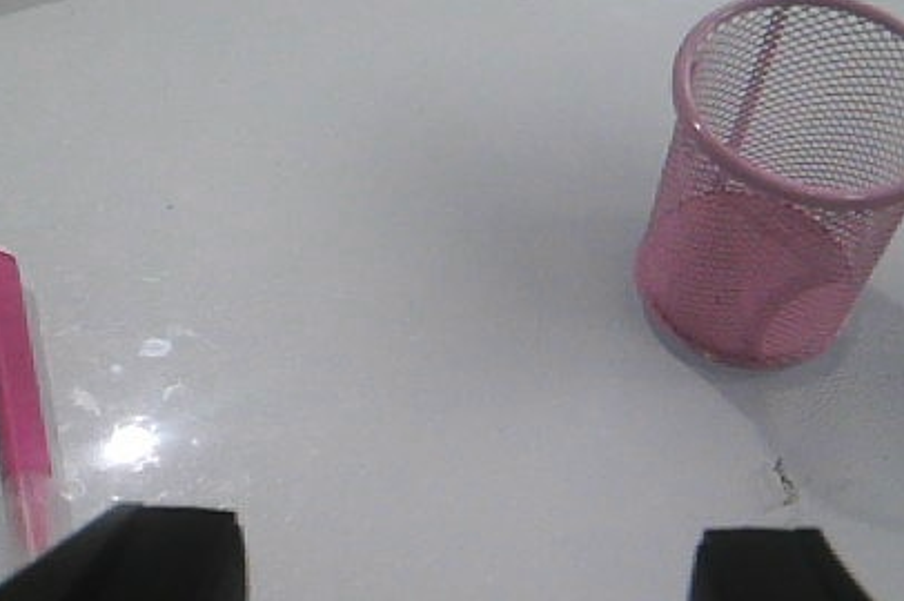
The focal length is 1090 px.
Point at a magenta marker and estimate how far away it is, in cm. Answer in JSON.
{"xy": [23, 446], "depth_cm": 35.6}
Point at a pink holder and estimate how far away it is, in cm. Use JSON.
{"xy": [824, 112], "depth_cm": 37.7}
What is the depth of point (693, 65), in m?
0.340
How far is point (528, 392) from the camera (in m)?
0.386
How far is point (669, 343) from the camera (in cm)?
39.8
